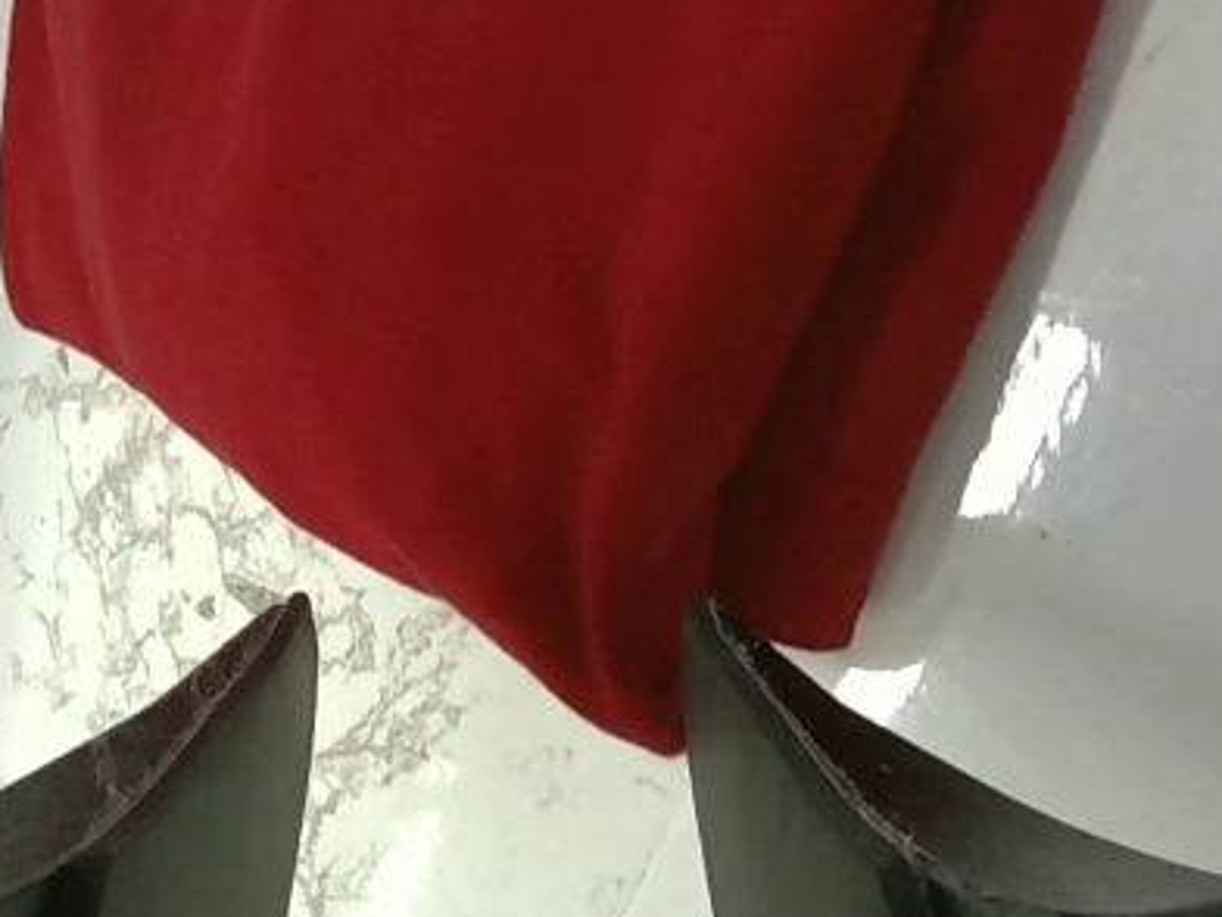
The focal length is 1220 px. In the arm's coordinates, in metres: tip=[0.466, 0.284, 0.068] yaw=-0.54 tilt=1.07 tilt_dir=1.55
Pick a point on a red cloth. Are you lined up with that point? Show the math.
Red cloth: at (534, 120)
Spot straight below the gripper: (587, 622)
Offset right in the picture ≈ -0.007 m
Offset up in the picture ≈ 0.068 m
Picture right, in the arm's axes = (cos(yaw), sin(yaw)) = (cos(-0.54), sin(-0.54)) = (0.858, -0.514)
Picture up, in the arm's axes = (-sin(yaw), cos(yaw)) = (0.514, 0.858)
Move = offset right × picture right + offset up × picture up = -0.007 × (0.858, -0.514) + 0.068 × (0.514, 0.858) = (0.029, 0.062) m
Goal = tip + move = (0.466, 0.284) + (0.029, 0.062) = (0.495, 0.346) m
Length of the move = √(0.029² + 0.062²) = 0.068 m
Lined up (within 0.02 m)? 0.068 ≥ 0.02, so no
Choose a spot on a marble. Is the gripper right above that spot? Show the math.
Marble: at (1192, 603)
Spot straight below the gripper: (587, 622)
Offset right in the picture ≈ 0.065 m
Offset up in the picture ≈ 0.004 m
Picture right, in the arm's axes = (cos(yaw), sin(yaw)) = (cos(-0.54), sin(-0.54)) = (0.858, -0.514)
Picture up, in the arm's axes = (-sin(yaw), cos(yaw)) = (0.514, 0.858)
Move = offset right × picture right + offset up × picture up = 0.065 × (0.858, -0.514) + 0.004 × (0.514, 0.858) = (0.058, -0.030) m
Goal = tip + move = (0.466, 0.284) + (0.058, -0.030) = (0.524, 0.254) m
Length of the move = √(0.058² + (-0.030)²) = 0.065 m
Lined up (within 0.02 m)? 0.065 ≥ 0.02, so no
